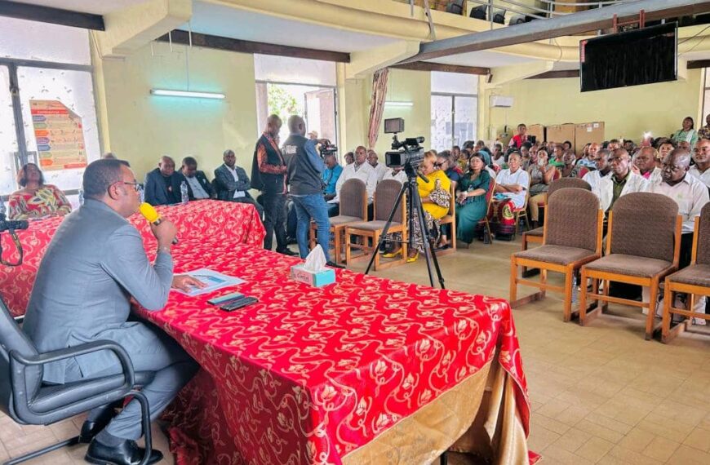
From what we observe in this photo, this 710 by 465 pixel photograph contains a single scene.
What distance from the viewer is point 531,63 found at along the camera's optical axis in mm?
10211

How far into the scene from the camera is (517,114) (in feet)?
41.2

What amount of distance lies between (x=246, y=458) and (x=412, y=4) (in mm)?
6515

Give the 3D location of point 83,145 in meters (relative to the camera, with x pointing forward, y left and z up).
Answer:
(5.90, 3.08, 0.99)

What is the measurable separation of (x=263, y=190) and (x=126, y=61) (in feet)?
7.97

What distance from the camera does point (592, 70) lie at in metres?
5.45

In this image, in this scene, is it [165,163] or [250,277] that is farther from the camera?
[165,163]

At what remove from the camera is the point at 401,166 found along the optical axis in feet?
11.9

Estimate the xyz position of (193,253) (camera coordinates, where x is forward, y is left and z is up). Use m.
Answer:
(2.68, 0.84, -0.11)

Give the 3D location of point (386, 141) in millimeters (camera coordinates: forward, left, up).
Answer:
(9445, -571, 1655)

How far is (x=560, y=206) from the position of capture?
3.65 m

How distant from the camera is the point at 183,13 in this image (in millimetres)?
4734

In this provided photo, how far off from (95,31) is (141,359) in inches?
202

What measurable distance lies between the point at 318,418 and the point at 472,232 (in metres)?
4.88

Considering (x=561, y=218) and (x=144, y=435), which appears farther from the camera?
(x=561, y=218)

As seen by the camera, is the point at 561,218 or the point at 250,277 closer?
the point at 250,277

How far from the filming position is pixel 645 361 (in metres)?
2.78

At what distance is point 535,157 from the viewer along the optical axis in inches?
305

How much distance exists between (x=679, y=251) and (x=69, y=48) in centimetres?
604

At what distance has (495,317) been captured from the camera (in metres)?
1.69

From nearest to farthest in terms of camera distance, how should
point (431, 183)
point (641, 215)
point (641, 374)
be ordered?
point (641, 374)
point (641, 215)
point (431, 183)

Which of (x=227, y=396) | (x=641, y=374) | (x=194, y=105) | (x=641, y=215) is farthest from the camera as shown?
(x=194, y=105)

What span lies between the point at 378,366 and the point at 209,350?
1.68 feet
